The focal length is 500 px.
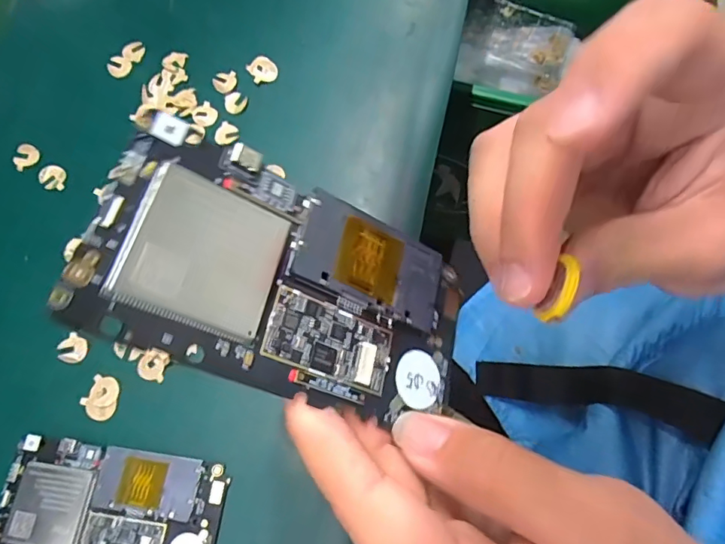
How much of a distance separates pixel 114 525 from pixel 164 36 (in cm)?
35.0

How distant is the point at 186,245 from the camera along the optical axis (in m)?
0.137

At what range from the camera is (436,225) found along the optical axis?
2.793 ft

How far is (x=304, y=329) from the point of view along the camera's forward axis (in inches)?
6.07

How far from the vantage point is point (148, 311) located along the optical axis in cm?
13.0

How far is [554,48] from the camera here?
0.696 meters

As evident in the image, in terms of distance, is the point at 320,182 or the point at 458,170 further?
the point at 458,170

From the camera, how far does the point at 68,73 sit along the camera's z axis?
384 millimetres

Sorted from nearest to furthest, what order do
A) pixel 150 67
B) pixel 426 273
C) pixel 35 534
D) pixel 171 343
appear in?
1. pixel 171 343
2. pixel 426 273
3. pixel 35 534
4. pixel 150 67

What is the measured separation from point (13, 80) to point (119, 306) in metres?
0.356

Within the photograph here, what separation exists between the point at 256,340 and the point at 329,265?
3.3cm

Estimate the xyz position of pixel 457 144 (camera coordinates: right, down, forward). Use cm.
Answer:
(12.9, -17.2, 68.1)

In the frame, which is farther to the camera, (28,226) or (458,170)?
(458,170)

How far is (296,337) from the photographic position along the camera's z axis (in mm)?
152

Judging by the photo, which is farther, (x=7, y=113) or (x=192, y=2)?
(x=192, y=2)

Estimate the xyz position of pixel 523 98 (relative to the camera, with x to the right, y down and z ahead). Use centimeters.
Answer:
(16.9, -18.2, 52.9)

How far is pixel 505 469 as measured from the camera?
14.0cm

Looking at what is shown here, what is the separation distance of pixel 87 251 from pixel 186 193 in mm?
30

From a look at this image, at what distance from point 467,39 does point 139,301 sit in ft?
2.144

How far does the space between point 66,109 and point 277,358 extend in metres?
0.335

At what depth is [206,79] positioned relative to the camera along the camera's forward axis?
15.00 inches

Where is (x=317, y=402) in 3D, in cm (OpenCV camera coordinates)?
(-1.4, 3.9, 15.2)

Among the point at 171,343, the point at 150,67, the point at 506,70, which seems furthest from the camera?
the point at 506,70
